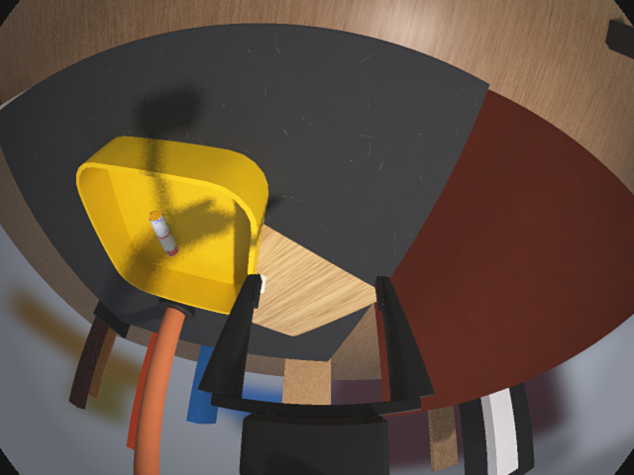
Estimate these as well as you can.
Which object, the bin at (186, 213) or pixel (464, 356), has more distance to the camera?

pixel (464, 356)

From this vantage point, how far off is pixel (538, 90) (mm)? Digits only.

518

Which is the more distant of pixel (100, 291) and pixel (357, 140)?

pixel (100, 291)

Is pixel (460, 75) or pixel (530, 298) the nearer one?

pixel (460, 75)

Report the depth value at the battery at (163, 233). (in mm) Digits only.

267

